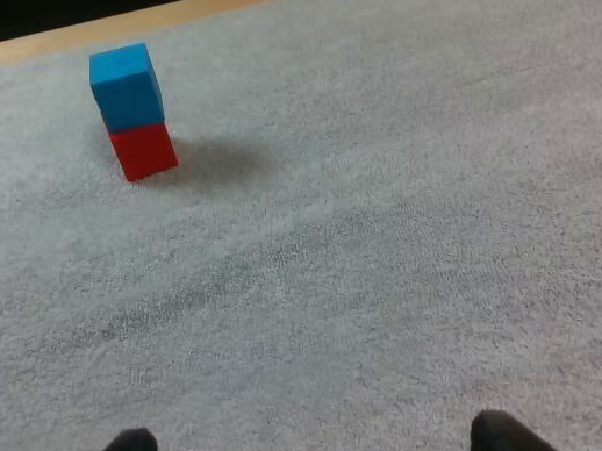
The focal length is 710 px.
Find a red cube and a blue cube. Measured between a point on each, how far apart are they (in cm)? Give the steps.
Red cube: at (144, 150), depth ≈ 49.7 cm
Blue cube: at (123, 81), depth ≈ 45.9 cm
Offset in the image plane ≈ 3.9 cm
Depth offset = 49.7 - 45.9 = 3.8 cm
Total distance = √(offset in the image plane² + depth offset²) = √(3.9² + 3.8²) = 5.4 cm
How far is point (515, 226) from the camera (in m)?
0.430
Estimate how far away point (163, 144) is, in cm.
49.9
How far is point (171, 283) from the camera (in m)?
0.435
